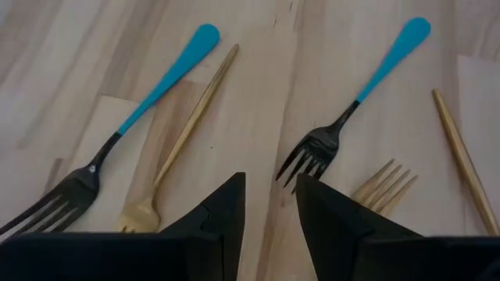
The lateral shift required before the jaws line up with the blue-handled utensil at (316, 147) is 4 cm to the right.
With the gripper as reference, the gold utensil at (139, 217) sits to the left.
Getting the TCP in line with the gold fork at (377, 196) takes 8 cm to the right and 4 cm down.
